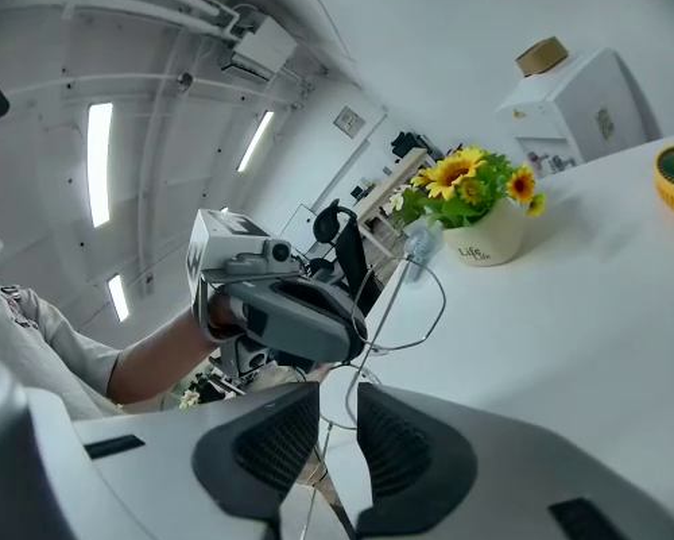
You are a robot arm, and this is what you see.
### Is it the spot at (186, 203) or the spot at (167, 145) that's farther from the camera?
spot at (186, 203)

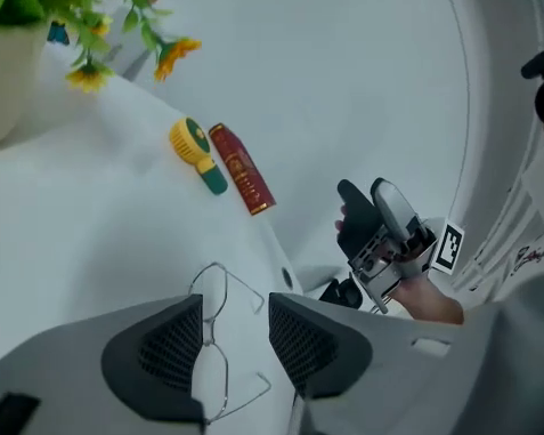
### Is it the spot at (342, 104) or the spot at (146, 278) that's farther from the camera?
spot at (342, 104)

